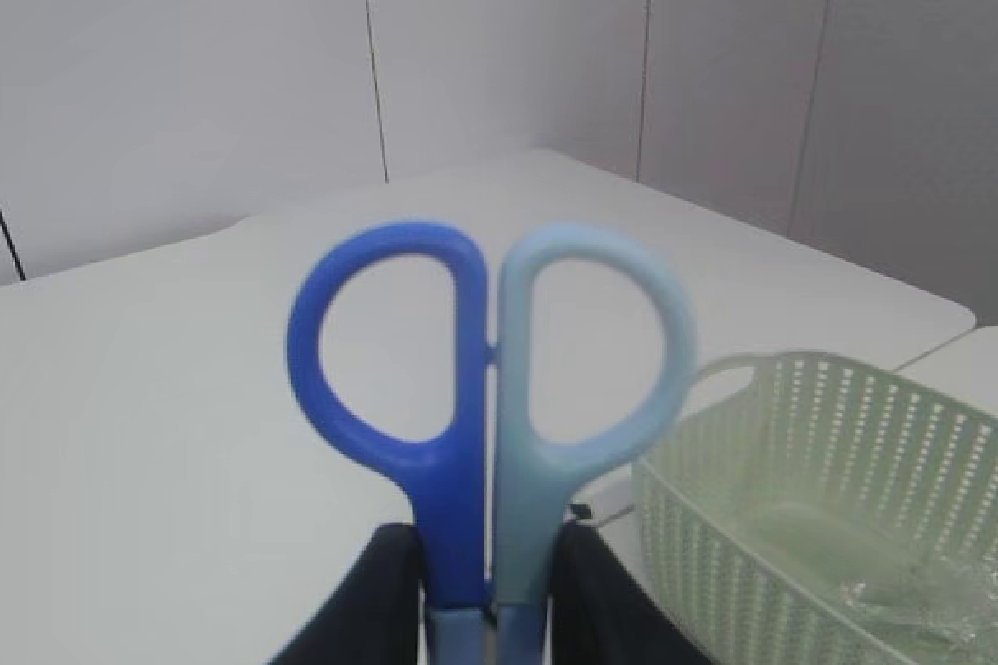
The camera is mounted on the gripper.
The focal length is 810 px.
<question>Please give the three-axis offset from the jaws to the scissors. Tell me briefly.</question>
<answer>Approximately 1 millimetre to the left, 3 millimetres down and 6 millimetres back.</answer>
